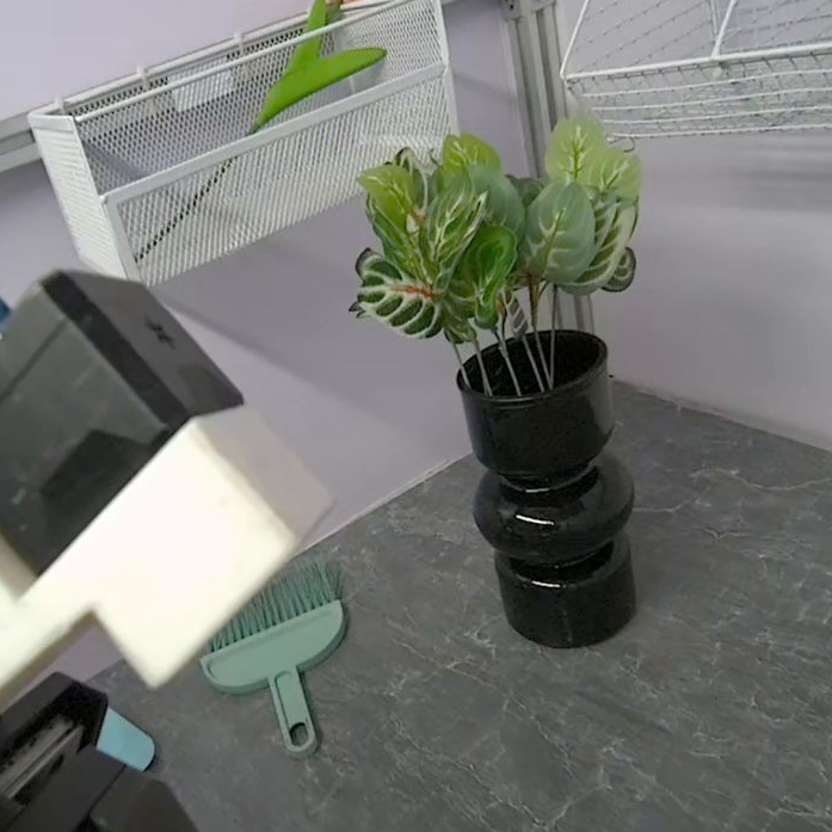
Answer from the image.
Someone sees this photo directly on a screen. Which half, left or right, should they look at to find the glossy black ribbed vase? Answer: right
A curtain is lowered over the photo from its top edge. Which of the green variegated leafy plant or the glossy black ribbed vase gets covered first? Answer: the green variegated leafy plant
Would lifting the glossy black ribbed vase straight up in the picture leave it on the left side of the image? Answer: no
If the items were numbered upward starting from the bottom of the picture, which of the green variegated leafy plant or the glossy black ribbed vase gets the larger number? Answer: the green variegated leafy plant
